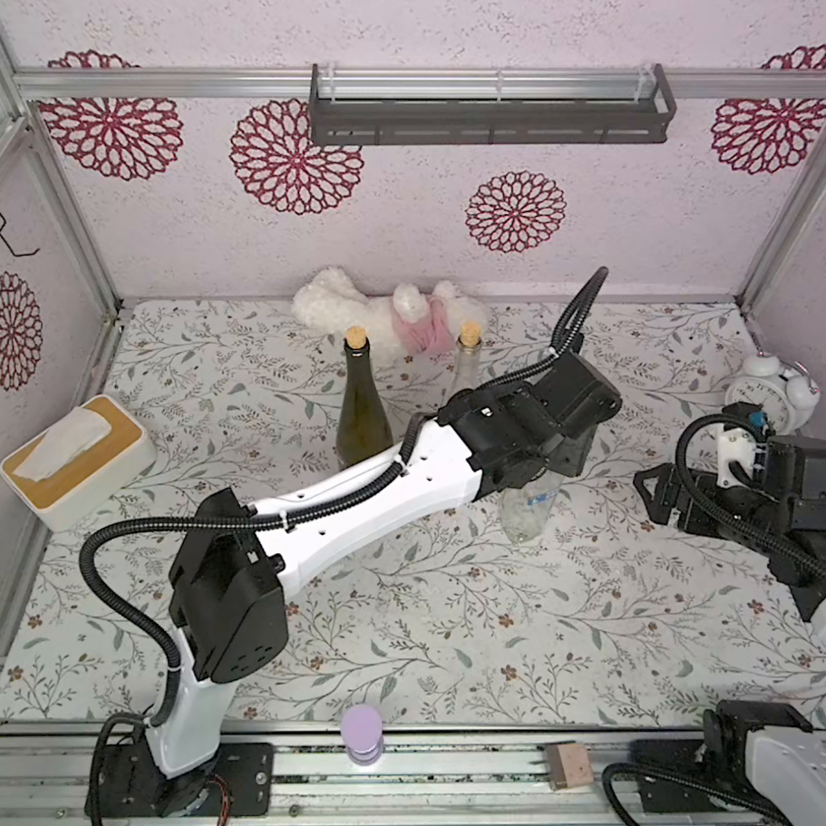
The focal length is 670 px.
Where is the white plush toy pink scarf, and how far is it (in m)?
(411, 322), 1.055 m
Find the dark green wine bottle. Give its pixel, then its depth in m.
(360, 415), 0.819 m
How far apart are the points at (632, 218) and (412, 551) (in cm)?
67.4
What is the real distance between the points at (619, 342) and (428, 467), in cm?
76.6
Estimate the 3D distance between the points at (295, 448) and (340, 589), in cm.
23.8
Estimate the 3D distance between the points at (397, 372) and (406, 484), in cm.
62.6
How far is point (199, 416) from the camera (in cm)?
108.1
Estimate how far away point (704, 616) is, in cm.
87.2
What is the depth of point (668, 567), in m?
0.918
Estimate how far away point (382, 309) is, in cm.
108.2
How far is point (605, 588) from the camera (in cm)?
90.0
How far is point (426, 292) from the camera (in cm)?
114.6
